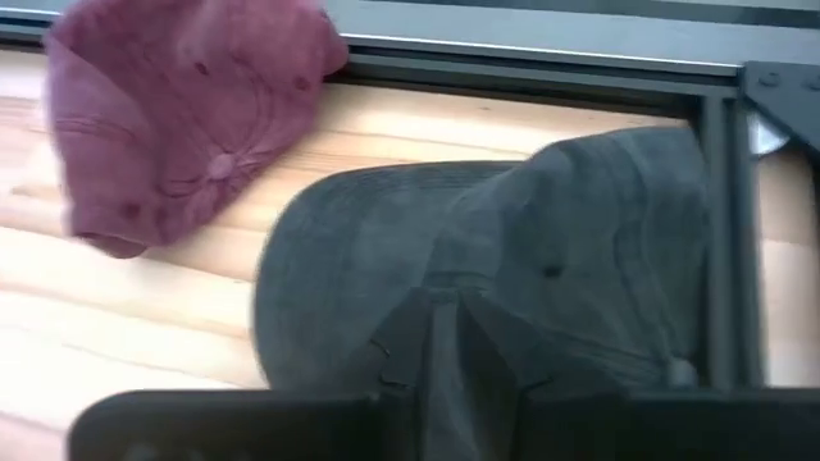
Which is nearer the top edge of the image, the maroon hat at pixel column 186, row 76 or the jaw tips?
The maroon hat at pixel column 186, row 76 is nearer the top of the image than the jaw tips.
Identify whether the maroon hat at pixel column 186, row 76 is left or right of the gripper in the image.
Left, judging by the image.
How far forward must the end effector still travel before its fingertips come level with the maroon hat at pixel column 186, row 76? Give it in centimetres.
Approximately 16.3 centimeters.
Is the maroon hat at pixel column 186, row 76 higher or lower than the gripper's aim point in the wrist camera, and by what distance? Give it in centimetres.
Offset is 5.8 centimeters up.
